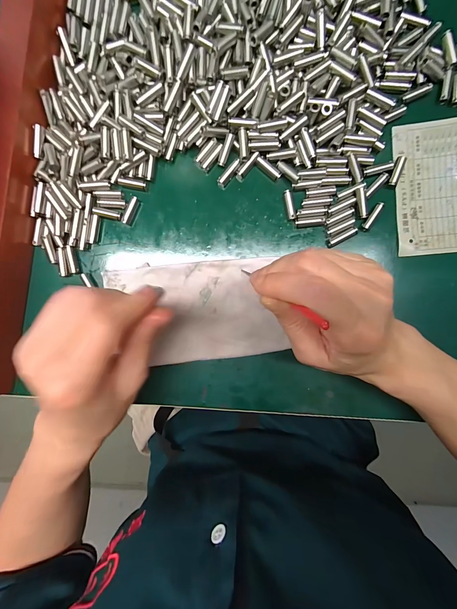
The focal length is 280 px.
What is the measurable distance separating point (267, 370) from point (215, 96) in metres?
0.23

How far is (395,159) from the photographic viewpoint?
0.765 feet

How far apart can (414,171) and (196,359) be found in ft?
0.80

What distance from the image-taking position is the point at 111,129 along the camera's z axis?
0.23 m

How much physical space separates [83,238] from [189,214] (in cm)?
9.6

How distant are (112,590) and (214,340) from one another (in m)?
0.17

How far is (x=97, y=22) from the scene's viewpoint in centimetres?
23.9

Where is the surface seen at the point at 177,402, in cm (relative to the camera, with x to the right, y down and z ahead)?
(-4.6, 8.9, 25.4)

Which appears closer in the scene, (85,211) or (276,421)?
(85,211)

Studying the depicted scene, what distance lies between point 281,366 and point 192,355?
0.08 meters

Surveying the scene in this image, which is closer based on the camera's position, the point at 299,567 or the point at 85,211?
the point at 299,567

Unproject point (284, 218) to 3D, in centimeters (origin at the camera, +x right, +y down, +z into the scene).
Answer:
(4.8, -7.4, 24.5)

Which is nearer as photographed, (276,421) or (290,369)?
(290,369)

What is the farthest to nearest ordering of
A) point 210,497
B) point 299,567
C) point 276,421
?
point 276,421, point 210,497, point 299,567

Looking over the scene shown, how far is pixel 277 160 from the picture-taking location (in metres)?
0.24

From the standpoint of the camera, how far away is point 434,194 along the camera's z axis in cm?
23.5

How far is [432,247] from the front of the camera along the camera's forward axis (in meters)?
0.23

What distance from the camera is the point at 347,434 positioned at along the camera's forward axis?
0.38 m

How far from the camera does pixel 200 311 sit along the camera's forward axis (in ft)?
0.82

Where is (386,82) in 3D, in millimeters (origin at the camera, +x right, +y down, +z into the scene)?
(128, -179, 227)

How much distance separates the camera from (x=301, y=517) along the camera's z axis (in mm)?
184

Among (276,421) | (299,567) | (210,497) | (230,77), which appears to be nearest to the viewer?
(299,567)

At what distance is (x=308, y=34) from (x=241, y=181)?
125mm
